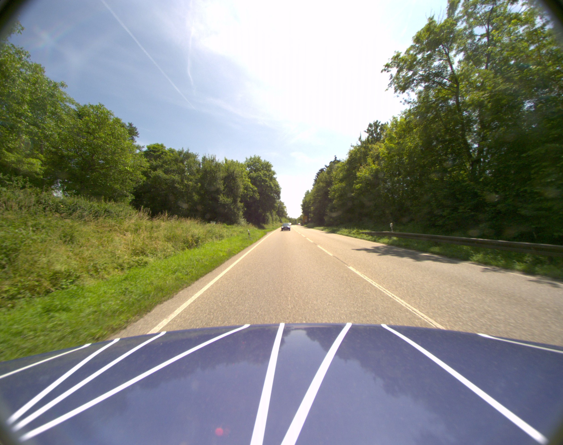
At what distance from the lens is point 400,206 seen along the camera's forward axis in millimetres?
18762

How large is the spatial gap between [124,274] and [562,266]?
1427 centimetres

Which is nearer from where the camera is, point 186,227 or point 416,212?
point 186,227

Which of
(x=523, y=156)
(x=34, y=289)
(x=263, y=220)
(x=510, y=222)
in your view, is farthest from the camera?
(x=263, y=220)

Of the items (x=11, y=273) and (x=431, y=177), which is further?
(x=431, y=177)

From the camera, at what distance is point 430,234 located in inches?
522

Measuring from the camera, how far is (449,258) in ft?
25.7

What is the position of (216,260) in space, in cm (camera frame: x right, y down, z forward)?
(-267, 145, 798)

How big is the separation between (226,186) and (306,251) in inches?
978

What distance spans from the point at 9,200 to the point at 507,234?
25.3m

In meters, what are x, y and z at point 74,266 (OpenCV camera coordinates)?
(-6.11, 1.21, 5.79)

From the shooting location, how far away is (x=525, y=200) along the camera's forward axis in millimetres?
8383

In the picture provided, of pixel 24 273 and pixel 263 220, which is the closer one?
pixel 24 273

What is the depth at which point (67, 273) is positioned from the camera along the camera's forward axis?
16.6 ft

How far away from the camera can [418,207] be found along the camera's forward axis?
16.4 metres

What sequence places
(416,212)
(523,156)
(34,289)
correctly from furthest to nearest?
(416,212)
(523,156)
(34,289)

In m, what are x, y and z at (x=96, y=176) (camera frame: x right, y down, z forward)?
(-17.09, -4.44, 18.21)

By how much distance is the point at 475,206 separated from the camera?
10.7 metres

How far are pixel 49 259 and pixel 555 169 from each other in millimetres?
15947

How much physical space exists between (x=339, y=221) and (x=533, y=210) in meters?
31.6

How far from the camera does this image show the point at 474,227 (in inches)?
444

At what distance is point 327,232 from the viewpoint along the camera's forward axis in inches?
1071

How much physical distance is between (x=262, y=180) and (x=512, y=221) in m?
40.5
